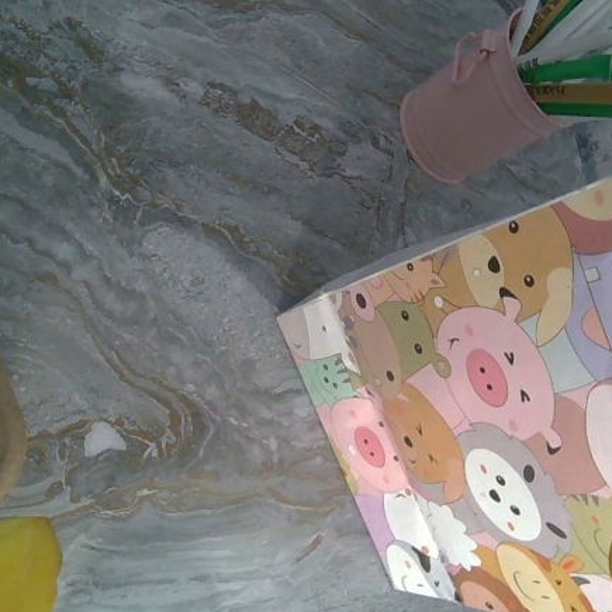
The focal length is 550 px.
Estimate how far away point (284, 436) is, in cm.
35.9
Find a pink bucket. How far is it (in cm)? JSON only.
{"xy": [472, 117], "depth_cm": 42.9}
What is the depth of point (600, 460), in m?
0.21
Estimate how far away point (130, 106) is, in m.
0.34
